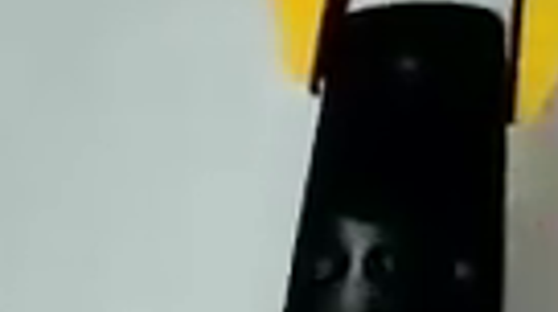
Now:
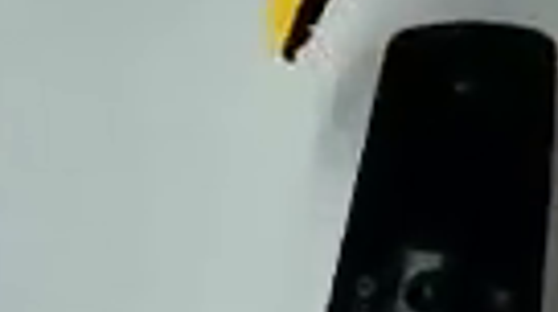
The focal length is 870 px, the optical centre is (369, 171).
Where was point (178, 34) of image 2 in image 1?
out of view
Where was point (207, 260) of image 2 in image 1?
out of view
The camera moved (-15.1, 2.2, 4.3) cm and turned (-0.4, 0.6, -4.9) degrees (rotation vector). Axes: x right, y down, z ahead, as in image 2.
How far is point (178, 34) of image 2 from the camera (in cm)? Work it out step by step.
Match in image 1: out of view, so can't triangulate
Depth ≈ 22.5 cm
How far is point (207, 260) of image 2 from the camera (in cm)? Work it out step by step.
Match in image 1: out of view, so can't triangulate
Depth ≈ 18.1 cm
